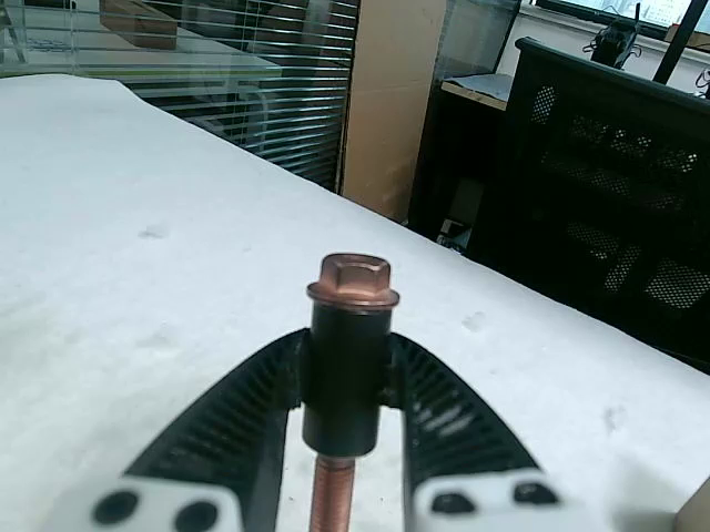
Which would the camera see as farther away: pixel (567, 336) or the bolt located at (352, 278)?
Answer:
From the camera's viewpoint, the farther of pixel (567, 336) and the bolt located at (352, 278) is pixel (567, 336).
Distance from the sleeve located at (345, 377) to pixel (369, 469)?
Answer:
Going straight from pixel (369, 469) to the sleeve located at (345, 377) covers 14.3 centimeters.
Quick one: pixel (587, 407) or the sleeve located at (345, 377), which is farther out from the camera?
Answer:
In this photo, of the sleeve located at (345, 377) and pixel (587, 407), the more distant one is pixel (587, 407).
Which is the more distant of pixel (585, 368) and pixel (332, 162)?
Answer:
As for pixel (585, 368) and pixel (332, 162), the farther away is pixel (332, 162).
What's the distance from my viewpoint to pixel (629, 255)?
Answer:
Pixel (629, 255) has a depth from the camera of 52.8 centimeters.
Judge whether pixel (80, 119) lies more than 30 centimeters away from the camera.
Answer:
Yes
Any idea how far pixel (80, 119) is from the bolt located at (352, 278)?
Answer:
The distance from pixel (80, 119) to the bolt located at (352, 278) is 52.7 centimeters.
